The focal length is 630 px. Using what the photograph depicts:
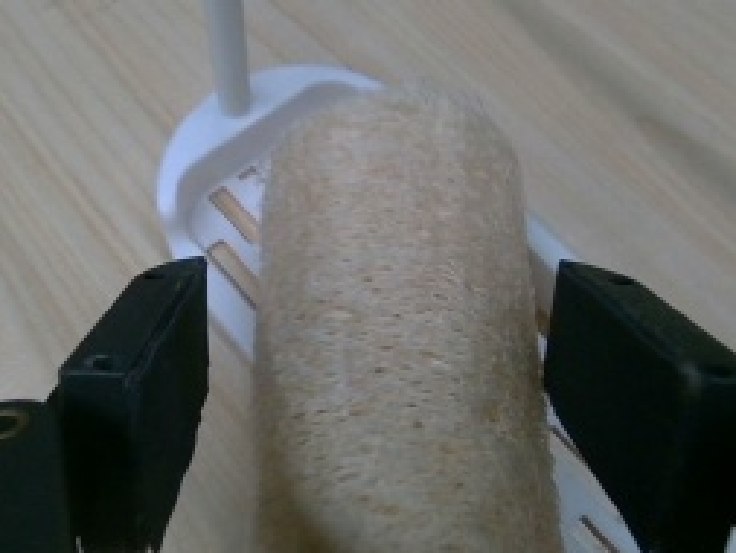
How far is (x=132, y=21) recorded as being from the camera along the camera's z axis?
0.560ft

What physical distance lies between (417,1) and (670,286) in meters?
0.105

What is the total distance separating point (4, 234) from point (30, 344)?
29mm

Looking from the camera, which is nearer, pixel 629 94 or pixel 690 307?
pixel 690 307

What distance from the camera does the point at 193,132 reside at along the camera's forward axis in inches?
5.52

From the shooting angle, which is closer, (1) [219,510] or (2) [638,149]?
(1) [219,510]

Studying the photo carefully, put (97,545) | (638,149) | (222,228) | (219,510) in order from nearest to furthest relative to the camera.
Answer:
1. (97,545)
2. (219,510)
3. (222,228)
4. (638,149)

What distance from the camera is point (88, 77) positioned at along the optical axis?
162mm

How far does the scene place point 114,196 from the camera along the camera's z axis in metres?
0.149

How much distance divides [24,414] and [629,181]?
15.2cm

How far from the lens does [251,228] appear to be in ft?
0.486

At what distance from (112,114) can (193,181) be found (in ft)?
0.126

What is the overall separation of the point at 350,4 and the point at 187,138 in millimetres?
74

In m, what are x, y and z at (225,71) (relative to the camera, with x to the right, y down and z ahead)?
(-0.030, -0.043, 0.130)

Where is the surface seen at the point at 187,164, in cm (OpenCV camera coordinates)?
(-4.0, -2.5, 13.7)

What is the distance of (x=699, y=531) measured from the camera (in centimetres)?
7.3

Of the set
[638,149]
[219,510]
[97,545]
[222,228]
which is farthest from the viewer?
[638,149]

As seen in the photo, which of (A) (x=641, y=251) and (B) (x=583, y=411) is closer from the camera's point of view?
(B) (x=583, y=411)

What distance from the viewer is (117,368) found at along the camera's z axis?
0.065 m

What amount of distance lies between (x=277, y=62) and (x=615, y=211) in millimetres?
97

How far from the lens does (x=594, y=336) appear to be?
0.277 ft

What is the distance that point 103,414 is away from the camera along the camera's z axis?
0.064 meters

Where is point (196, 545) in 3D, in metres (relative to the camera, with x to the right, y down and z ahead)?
(-0.034, 0.053, 0.123)
